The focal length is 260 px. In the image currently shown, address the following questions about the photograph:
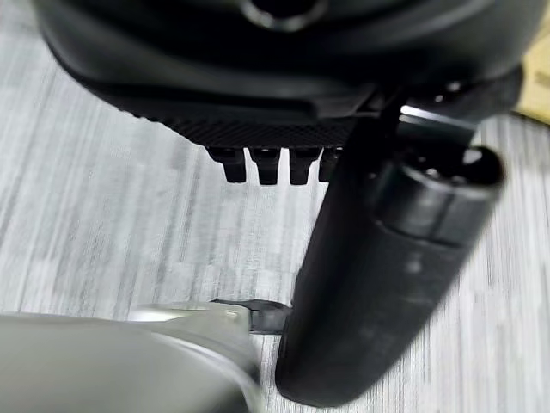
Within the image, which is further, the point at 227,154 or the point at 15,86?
the point at 15,86

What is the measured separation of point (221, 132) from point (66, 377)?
0.171 m

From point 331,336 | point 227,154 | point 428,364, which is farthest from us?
point 428,364

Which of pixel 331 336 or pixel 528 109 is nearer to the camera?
pixel 331 336

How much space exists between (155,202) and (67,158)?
0.665 feet

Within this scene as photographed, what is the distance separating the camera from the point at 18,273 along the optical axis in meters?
0.504

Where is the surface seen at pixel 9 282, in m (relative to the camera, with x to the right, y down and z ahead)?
(-0.542, 0.127, 0.496)

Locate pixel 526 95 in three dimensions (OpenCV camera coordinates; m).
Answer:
(0.705, -0.360, 0.770)

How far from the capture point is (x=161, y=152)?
1.979 feet

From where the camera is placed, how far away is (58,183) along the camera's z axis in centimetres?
54.7

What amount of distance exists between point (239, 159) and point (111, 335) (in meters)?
0.166

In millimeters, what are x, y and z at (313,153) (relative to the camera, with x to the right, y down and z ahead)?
(11, -29, 120)

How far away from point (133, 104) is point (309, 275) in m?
0.055

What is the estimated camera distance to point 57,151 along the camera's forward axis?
555mm

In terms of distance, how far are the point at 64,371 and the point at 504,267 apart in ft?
3.404

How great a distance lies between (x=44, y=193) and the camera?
1.766 ft

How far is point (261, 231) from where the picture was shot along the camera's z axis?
24.65 inches

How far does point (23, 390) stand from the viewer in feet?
0.408

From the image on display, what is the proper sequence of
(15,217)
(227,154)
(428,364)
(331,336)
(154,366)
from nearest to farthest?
(331,336) → (227,154) → (154,366) → (15,217) → (428,364)

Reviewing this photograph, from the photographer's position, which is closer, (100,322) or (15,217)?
(100,322)

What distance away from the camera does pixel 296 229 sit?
2.128 feet

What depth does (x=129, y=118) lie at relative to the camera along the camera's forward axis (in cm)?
59.9

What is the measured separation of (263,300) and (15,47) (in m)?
0.797
